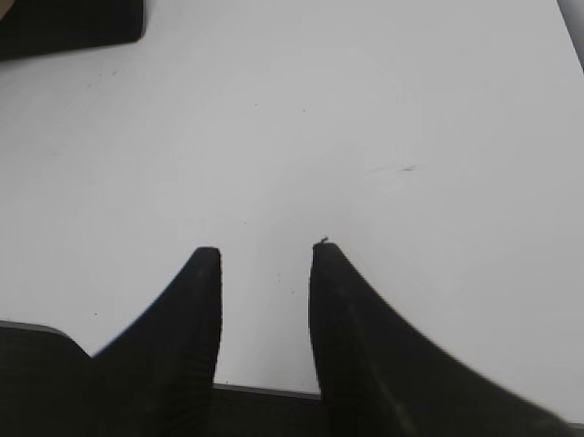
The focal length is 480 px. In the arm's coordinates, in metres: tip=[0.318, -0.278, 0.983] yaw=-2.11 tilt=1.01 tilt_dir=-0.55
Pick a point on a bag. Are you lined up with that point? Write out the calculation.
Bag: at (45, 8)
Going straight down, the gripper lands at: (260, 416)
Gap right in the image: about -0.186 m
Gap up in the image: about 0.323 m
Image right, in the arm's axes = (cos(yaw), sin(yaw)) = (cos(-2.11), sin(-2.11)) = (-0.513, -0.858)
Image up, in the arm's axes = (-sin(yaw), cos(yaw)) = (0.858, -0.513)
Move = gap right * image right + gap up * image up = -0.186 * (-0.513, -0.858) + 0.323 * (0.858, -0.513) = (0.373, -0.006) m
Target = tip + move = (0.318, -0.278) + (0.373, -0.006) = (0.691, -0.284) m
Distance to move = sqrt(0.373^2 + (-0.006)^2) = 0.373 m
Lined up (within 0.02 m)? 0.373 >= 0.02, so no
